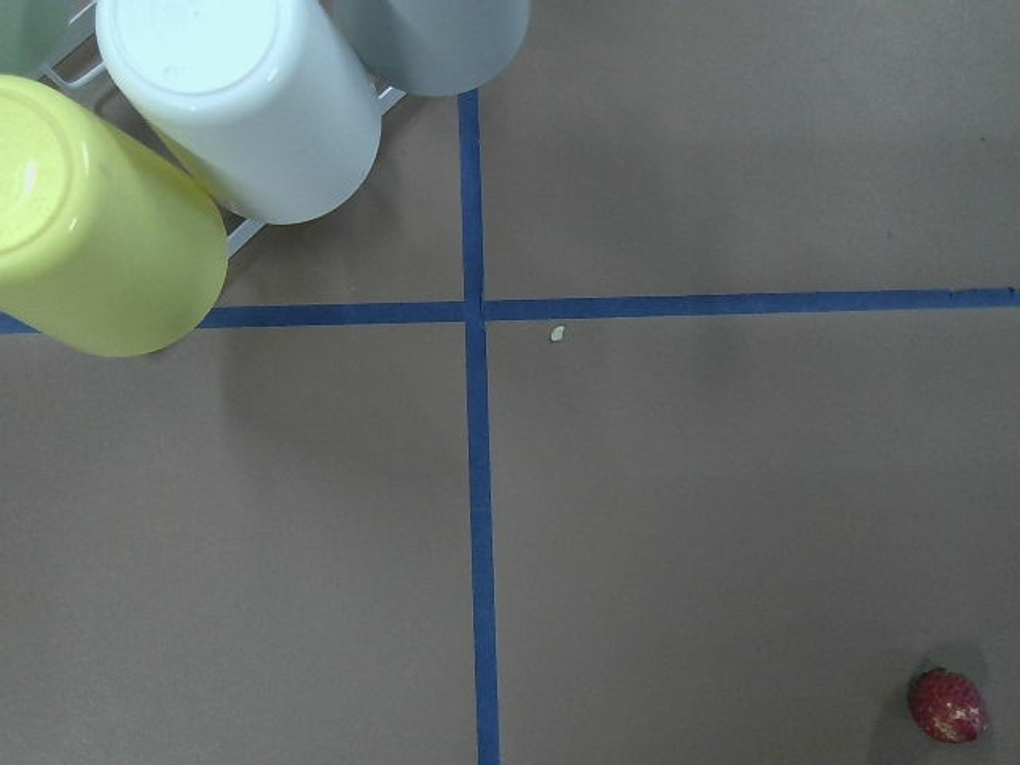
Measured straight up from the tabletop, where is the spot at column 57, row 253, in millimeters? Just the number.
153
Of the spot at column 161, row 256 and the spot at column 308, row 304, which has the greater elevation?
spot at column 161, row 256
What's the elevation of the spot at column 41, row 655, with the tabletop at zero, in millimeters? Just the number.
0
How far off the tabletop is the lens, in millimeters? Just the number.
345
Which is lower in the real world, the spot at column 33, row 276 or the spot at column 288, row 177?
spot at column 288, row 177
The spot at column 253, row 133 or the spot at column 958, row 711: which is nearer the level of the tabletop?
spot at column 958, row 711
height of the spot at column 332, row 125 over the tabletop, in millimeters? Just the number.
117
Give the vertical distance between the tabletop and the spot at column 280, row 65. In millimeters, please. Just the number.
152
